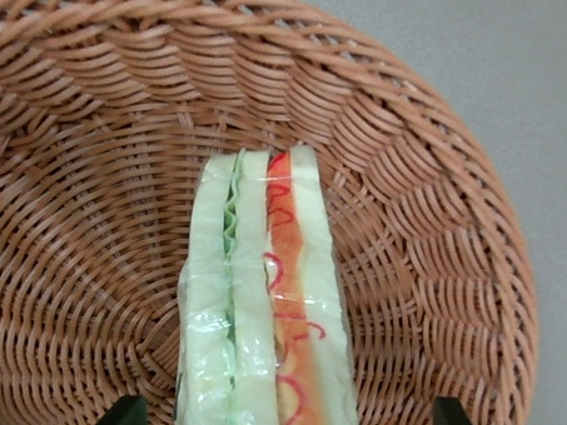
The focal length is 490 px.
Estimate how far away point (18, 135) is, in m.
0.200
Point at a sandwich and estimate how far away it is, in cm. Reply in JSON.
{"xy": [265, 368], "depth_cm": 14.1}
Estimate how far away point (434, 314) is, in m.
0.231
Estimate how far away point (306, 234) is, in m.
0.176
